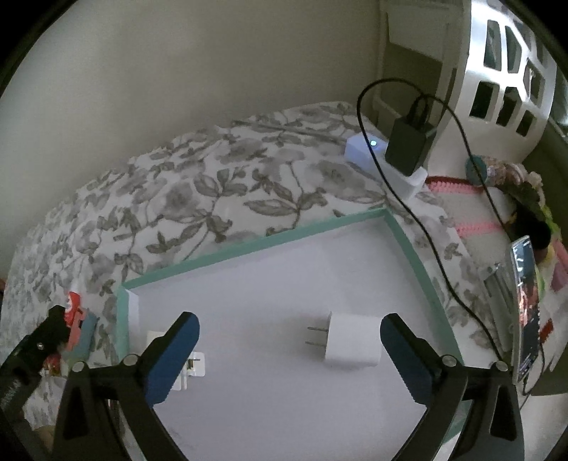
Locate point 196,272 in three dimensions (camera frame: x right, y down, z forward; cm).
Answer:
(-9.0, 2.3, 20.3)

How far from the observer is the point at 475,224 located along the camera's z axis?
23.0 centimetres

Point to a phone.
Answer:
(525, 309)

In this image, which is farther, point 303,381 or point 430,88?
point 430,88

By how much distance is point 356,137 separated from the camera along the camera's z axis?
0.872 ft

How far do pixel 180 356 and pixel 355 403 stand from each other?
0.477ft

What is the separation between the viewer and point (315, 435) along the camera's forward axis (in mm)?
130

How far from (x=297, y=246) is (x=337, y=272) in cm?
4.6

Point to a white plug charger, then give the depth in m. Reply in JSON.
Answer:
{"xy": [351, 340], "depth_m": 0.145}

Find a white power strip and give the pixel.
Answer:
(366,147)

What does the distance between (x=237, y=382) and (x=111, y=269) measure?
225 millimetres

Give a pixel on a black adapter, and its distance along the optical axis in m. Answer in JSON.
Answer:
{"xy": [408, 145], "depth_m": 0.193}

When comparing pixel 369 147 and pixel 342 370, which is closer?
pixel 342 370

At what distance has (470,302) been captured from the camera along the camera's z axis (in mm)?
170

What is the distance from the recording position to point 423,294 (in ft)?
0.56

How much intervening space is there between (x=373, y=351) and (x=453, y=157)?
0.32 meters

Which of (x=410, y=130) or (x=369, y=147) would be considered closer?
(x=410, y=130)

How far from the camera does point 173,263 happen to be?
223 millimetres

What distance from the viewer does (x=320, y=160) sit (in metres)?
0.28

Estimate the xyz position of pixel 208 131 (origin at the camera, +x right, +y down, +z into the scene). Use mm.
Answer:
(-154, -231, 359)

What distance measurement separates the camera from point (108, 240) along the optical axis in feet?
0.82
